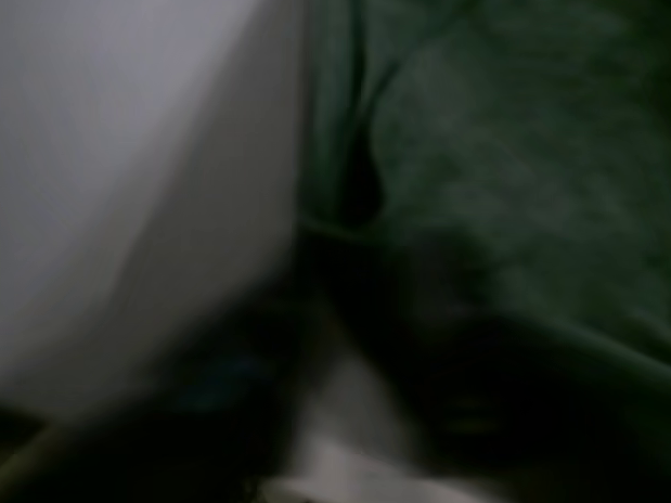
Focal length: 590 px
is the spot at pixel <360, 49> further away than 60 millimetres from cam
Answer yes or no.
yes
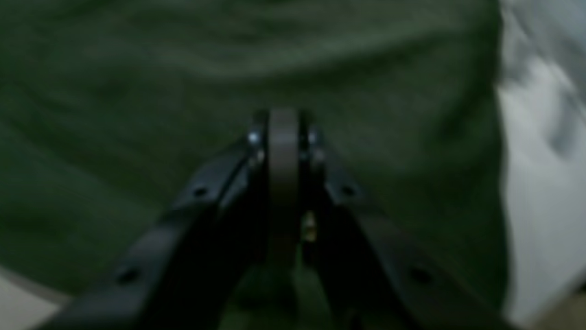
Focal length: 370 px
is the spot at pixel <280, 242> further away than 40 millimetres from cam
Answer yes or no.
yes
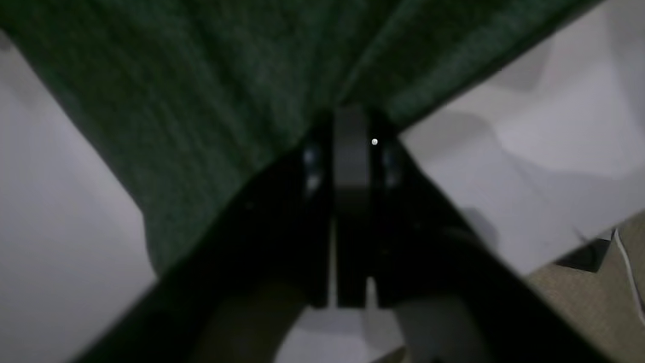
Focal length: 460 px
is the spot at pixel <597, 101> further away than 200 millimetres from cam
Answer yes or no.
no
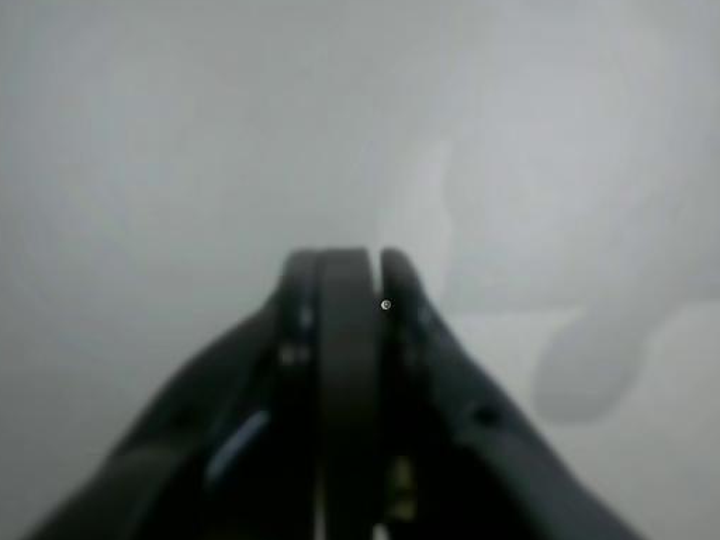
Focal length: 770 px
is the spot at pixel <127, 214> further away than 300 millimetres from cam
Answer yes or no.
no
